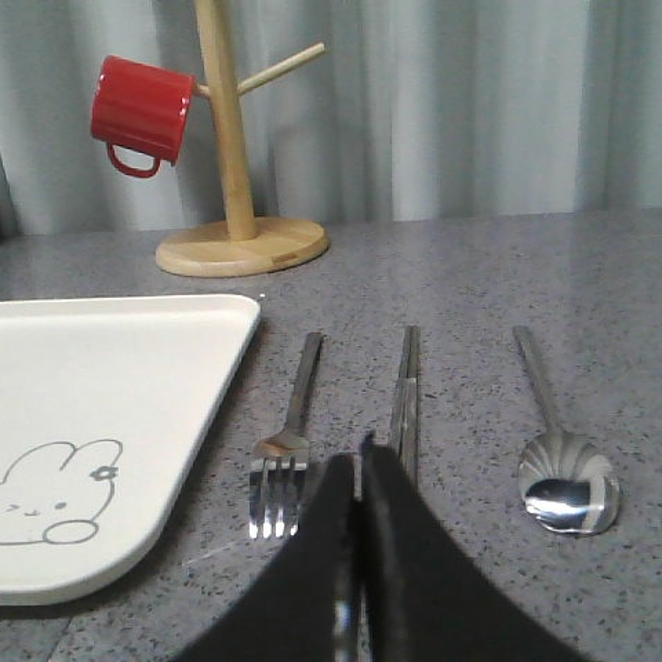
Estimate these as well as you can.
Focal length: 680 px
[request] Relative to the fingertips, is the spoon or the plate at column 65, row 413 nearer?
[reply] Closest is the spoon.
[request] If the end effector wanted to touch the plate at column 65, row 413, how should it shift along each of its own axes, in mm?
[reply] Go 150 mm to the left, 99 mm down and 211 mm forward.
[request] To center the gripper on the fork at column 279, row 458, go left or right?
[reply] My answer: left.
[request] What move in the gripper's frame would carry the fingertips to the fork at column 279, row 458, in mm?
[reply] The fingertips will meet the fork at column 279, row 458 after a gripper-frame move of 33 mm to the left, 81 mm down and 140 mm forward.
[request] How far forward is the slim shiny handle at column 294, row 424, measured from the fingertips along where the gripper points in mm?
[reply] Approximately 188 mm.
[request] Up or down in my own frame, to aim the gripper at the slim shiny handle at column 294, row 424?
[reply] Move down.
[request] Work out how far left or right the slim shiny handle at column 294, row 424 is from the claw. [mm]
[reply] It comes to 31 mm to the left.
